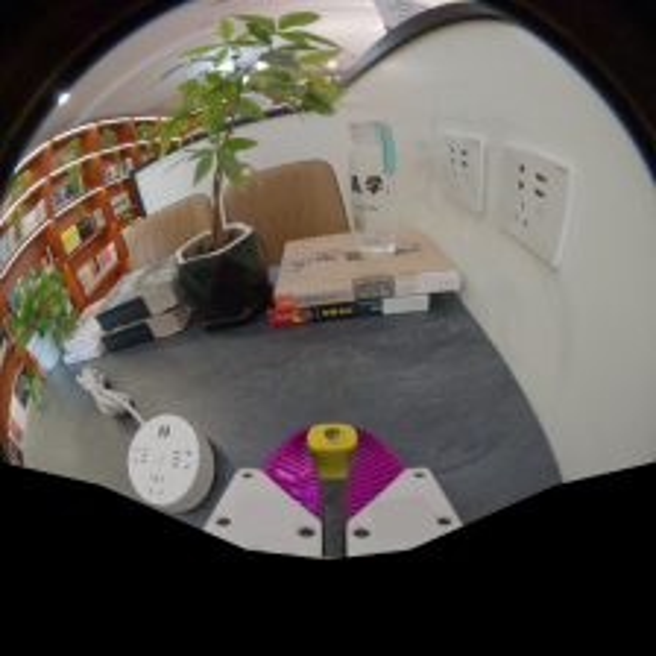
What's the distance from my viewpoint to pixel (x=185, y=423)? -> 0.21 meters
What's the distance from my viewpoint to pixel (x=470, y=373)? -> 0.24 meters
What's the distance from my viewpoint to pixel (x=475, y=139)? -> 0.17 meters
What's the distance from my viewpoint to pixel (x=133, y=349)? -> 0.35 meters
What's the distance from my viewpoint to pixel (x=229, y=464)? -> 0.20 meters
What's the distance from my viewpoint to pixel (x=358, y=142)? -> 0.25 meters
